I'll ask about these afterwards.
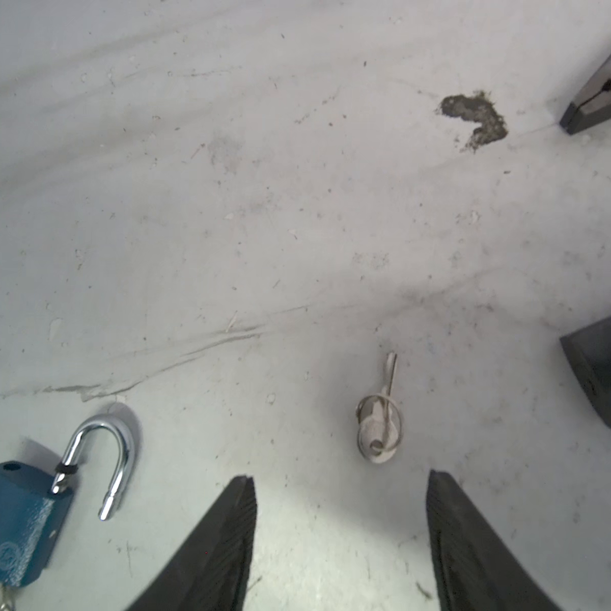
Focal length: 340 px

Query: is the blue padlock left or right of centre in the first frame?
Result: Left
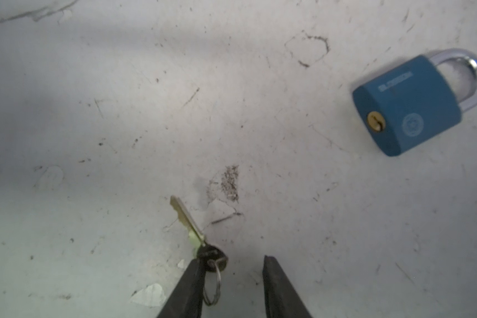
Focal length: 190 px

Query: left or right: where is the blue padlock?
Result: Right
